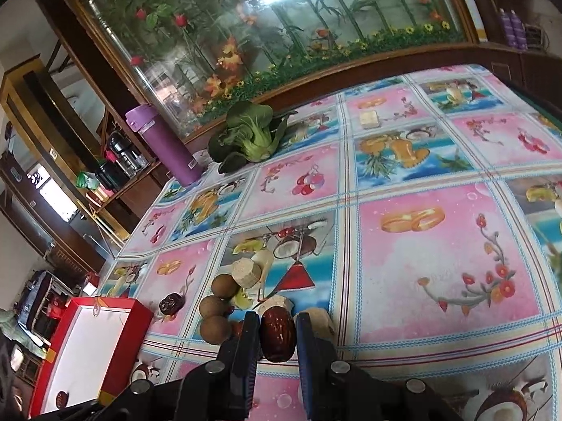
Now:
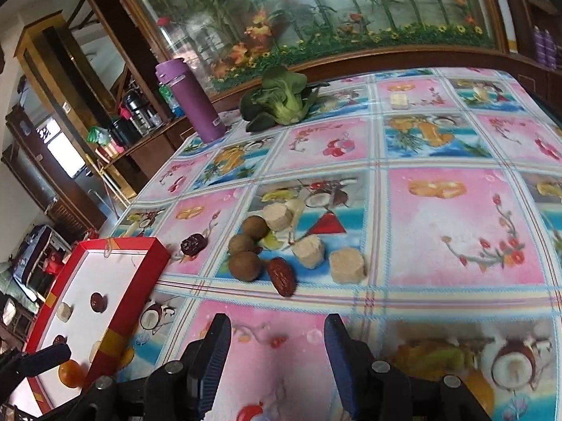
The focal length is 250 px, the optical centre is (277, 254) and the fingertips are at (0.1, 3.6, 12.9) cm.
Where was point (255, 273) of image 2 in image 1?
[225, 337]
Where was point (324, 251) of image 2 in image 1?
[291, 310]
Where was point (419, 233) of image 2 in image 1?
[393, 278]
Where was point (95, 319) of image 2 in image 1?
[91, 375]
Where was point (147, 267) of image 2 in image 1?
[131, 329]
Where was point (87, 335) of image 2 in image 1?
[85, 391]
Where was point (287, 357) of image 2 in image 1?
out of view
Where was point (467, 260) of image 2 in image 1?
[447, 303]
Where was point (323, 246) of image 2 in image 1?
[290, 305]
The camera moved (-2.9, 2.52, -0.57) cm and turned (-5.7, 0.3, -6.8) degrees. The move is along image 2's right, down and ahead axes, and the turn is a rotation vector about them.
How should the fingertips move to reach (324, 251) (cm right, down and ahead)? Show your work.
Same point in image 1: (291, 310)
Lens distortion: small
Without the rotation = (291, 310) rotated by (5.7, -0.3, 6.8) degrees = (284, 286)
Disparity in x = 284 - 324 = -40 px
Pixels from centre = 284 - 277 = 7 px
Depth = (focal length × move right - pixels from centre × move ahead) / disparity = (250 × (-2.9) - 7 × (-0.57)) / (-40) = (-725 - (-3.99)) / (-40) = -721.01 / (-40) = 18.0 cm
Right of the camera = (x - centre x) × depth / focal length = (324 - 277) × 18.0 / 250 = 3.4 cm
Down from the camera = (y - centre y) × depth / focal length = (251 - 254) × 18.0 / 250 = -0.2 cm
From the fingertips = (right, down, depth) - fingertips = (3.4, -0.2, 18.0) - (0.1, 3.6, 12.9) = (3.3, -3.8, 5.1) cm
If I closed now, would that point be between the fingertips? no
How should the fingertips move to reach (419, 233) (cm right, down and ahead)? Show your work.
Same point in image 1: (393, 278)
Lens distortion: too large to triangulate
Depth ≈ 16.0 cm
Right of the camera ≈ 10.4 cm
Down from the camera ≈ -1.6 cm
From the fingertips = (right, down, depth) - fingertips = (10.4, -1.6, 16.0) - (0.1, 3.6, 12.9) = (10.3, -5.2, 3.1) cm
If I closed now, would that point be between the fingertips? no
